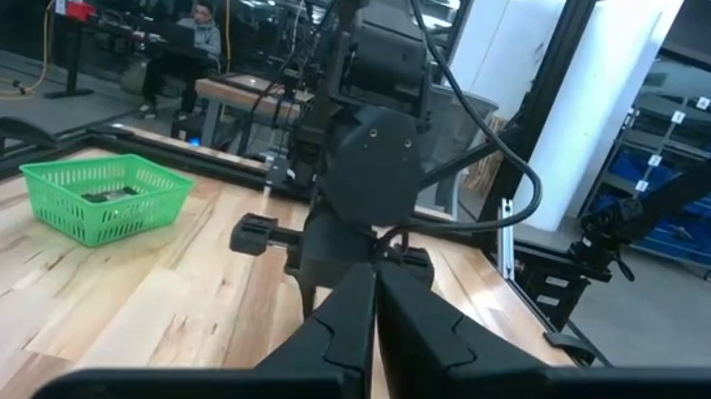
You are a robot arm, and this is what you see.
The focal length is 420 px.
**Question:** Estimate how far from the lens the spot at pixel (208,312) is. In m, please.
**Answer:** 0.393 m

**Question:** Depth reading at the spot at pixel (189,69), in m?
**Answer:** 3.606 m

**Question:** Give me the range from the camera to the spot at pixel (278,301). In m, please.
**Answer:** 0.445 m

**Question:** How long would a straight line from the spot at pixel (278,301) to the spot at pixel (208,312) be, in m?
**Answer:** 0.078 m

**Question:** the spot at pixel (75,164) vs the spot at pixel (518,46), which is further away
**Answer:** the spot at pixel (518,46)

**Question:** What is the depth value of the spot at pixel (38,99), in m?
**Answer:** 3.435 m

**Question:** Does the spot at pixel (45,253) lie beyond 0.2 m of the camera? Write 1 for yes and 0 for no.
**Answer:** 1

